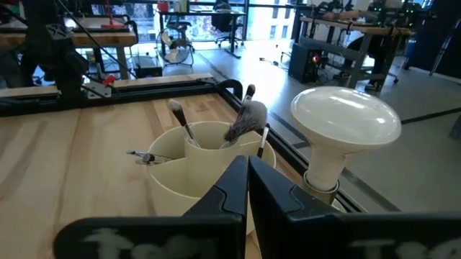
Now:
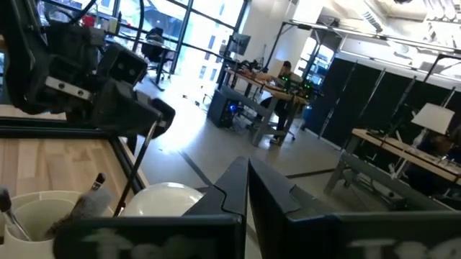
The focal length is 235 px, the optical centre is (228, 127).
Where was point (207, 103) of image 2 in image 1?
[285, 61]
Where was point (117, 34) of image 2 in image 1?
[188, 12]
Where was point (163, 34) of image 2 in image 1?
[230, 2]
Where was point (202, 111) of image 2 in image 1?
[282, 69]
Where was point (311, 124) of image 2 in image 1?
[418, 60]
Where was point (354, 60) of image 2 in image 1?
out of view
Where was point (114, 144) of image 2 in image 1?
[225, 95]
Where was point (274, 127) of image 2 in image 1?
[369, 71]
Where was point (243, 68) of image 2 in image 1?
[321, 12]
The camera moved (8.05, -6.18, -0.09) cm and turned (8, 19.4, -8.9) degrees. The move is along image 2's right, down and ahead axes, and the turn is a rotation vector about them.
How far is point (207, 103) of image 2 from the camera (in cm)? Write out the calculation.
Same point in image 1: (285, 61)
Lens distortion: small
With the camera's turn undone = (285, 61) rotated by (-8, -19.4, 8.9) degrees = (211, 100)
Parallax in x = 211 - 207 = 4 px, too small to triangulate
Depth by eye ≈ 408.7 cm
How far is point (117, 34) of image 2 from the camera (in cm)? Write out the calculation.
Same point in image 1: (188, 12)
Lens distortion: small
With the camera's turn undone = (188, 12) rotated by (-8, -19.4, 8.9) degrees = (121, 29)
Parallax in y = 29 - 34 = -5 px, too small to triangulate
Depth by eye ≈ 341.3 cm
